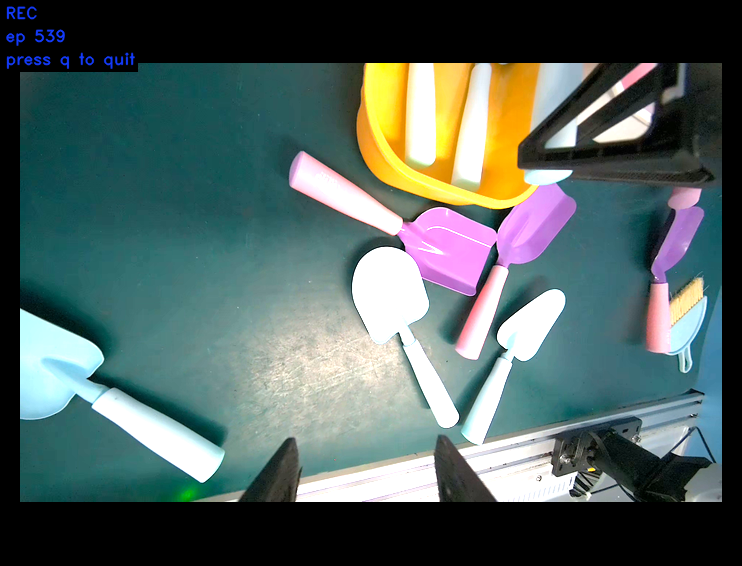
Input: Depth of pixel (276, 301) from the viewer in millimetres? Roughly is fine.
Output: 222 mm
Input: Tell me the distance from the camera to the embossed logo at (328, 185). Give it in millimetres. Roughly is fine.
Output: 189 mm
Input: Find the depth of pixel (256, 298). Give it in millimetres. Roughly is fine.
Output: 217 mm
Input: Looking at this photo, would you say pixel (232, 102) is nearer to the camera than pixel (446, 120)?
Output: Yes
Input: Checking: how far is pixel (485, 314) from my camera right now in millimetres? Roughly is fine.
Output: 270 mm
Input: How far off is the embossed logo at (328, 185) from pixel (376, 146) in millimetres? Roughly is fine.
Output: 46 mm
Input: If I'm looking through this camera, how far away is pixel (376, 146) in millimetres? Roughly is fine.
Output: 166 mm
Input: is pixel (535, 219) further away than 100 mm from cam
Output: Yes
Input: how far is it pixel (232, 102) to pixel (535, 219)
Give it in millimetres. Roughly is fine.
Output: 313 mm
